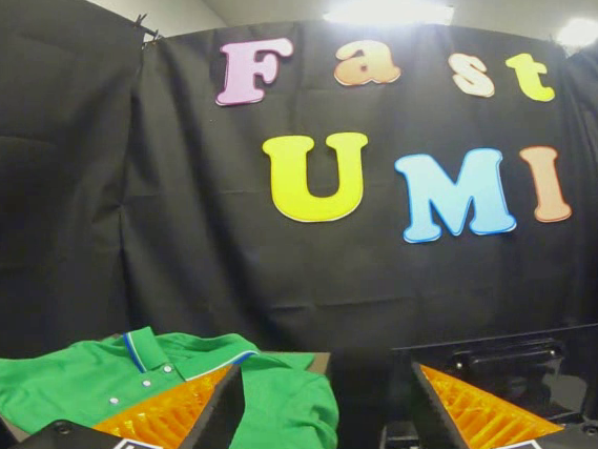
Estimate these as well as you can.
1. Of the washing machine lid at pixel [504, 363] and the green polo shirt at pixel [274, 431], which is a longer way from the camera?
The washing machine lid
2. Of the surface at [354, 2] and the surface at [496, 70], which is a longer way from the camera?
The surface at [354, 2]
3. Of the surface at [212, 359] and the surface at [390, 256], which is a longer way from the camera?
The surface at [390, 256]
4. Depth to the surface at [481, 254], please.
94.6 cm
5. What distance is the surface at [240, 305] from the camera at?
101.6 cm
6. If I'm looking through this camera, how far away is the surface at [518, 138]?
99.8 cm
